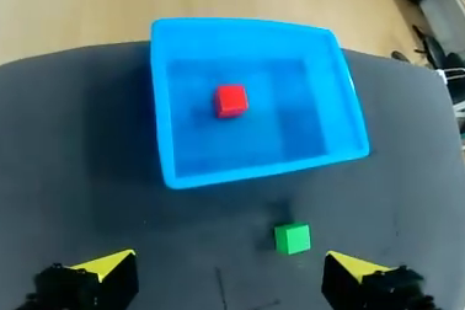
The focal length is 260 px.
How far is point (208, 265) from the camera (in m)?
0.267
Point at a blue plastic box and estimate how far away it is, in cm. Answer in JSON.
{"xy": [304, 121], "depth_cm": 32.8}
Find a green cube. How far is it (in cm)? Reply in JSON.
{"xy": [293, 238], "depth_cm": 26.7}
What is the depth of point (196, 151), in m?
0.281
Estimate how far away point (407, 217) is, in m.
0.366
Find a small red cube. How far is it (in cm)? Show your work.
Pixel: (230, 96)
Edges: (214, 101), (247, 101)
Apparent size = 247 - 214 = 33 px
Real size ≈ 3.6 cm
Distance from the camera = focal length × real size / apparent size = 260 × 3.6 / 33 = 28.4 cm
